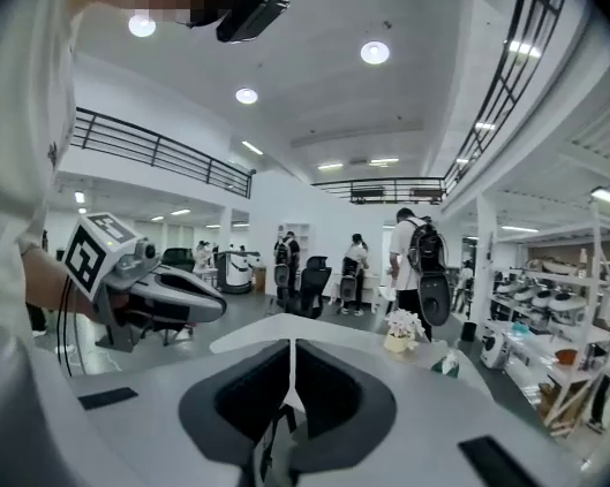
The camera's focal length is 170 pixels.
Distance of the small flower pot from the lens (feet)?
~2.3 feet
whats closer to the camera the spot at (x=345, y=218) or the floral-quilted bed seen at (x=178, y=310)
Floral-quilted bed not found
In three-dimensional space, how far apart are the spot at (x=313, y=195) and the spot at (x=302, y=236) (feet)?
~3.7 feet
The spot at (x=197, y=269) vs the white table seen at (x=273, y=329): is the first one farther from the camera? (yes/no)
Yes
